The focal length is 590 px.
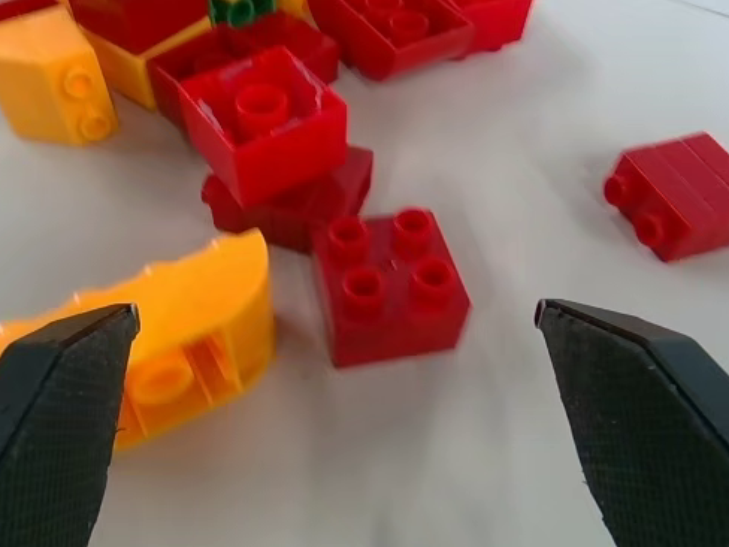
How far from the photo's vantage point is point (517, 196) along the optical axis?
0.607 feet

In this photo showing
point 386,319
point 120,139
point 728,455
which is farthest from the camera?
point 120,139

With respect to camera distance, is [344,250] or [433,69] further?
[433,69]

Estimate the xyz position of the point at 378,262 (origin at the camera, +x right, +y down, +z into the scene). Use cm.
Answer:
(0.3, -0.3, 14.5)

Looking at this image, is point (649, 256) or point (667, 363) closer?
point (667, 363)

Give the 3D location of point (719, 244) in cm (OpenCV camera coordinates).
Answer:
(9.9, -0.8, 17.3)

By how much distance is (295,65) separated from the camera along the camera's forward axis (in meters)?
0.158

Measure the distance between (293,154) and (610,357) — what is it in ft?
0.305

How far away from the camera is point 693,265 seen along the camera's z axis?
173 millimetres

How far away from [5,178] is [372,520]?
15.3 centimetres

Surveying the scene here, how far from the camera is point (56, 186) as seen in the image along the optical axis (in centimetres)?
17.8

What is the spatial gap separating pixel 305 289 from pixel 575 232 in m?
0.081

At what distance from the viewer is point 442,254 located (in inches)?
5.71

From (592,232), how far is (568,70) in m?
0.079

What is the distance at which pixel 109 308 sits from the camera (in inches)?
3.75

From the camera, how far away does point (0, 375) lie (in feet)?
0.216

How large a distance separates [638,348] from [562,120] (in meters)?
0.147

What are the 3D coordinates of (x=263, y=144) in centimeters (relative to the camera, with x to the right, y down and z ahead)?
(-2.5, -3.1, 14.2)

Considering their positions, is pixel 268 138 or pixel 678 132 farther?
pixel 678 132

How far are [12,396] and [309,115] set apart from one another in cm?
10.8

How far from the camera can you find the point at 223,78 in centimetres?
15.6

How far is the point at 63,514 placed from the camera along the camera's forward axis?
0.227 ft

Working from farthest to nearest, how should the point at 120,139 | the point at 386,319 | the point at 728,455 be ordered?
the point at 120,139
the point at 386,319
the point at 728,455
